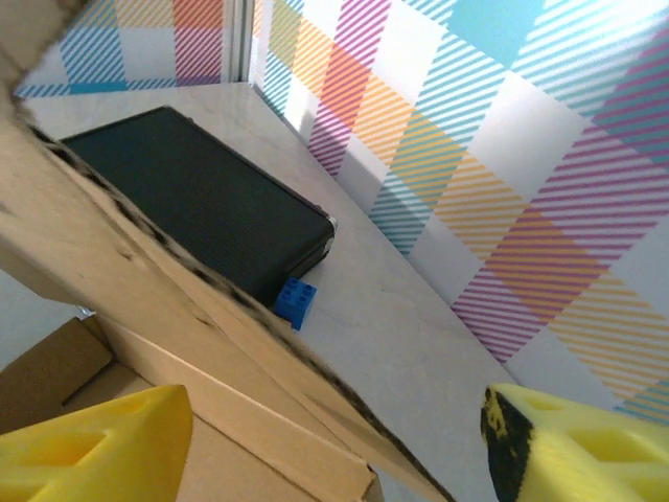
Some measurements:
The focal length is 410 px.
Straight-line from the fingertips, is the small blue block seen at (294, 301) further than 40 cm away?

Nope

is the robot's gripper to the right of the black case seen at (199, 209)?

Yep

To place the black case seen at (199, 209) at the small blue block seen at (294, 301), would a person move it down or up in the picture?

down

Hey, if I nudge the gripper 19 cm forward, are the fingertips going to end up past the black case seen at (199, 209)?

Nope

